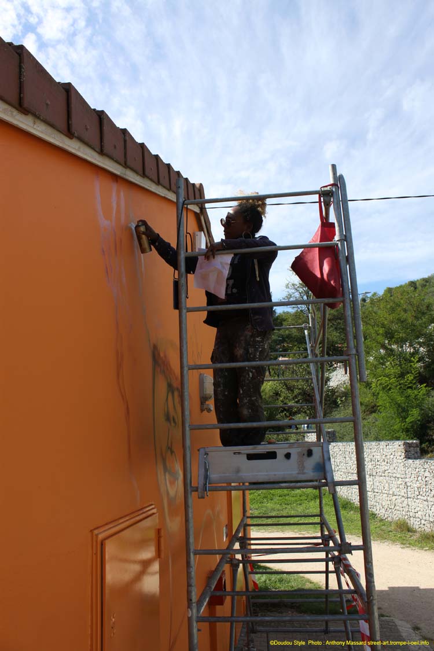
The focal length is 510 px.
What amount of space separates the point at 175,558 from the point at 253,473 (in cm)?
117

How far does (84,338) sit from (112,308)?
14.8 inches

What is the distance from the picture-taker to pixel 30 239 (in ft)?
6.60

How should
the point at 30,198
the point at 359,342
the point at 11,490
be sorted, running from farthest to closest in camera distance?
the point at 359,342, the point at 30,198, the point at 11,490

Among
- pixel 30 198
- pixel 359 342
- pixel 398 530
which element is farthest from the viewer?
pixel 398 530

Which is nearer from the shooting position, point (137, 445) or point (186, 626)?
point (137, 445)

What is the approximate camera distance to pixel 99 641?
2113 millimetres

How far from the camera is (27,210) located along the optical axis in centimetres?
201

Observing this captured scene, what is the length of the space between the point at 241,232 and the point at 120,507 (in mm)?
2126

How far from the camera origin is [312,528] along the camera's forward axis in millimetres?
14133

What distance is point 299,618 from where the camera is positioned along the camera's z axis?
2.47m

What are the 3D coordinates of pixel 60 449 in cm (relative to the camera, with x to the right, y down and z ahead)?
(-63, 50, 203)

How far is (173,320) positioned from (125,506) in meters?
1.69

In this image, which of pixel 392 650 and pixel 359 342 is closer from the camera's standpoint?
pixel 359 342

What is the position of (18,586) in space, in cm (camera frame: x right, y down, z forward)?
(-65, 86, 167)

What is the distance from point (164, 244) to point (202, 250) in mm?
349

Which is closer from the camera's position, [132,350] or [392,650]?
[132,350]

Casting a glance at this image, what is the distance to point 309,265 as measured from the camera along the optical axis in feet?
9.80

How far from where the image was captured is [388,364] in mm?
26781

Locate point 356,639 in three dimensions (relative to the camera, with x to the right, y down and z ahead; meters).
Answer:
(1.78, 4.01, 6.50)

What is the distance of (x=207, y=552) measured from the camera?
253cm

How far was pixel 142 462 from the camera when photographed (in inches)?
114

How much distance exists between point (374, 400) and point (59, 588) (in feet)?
86.9
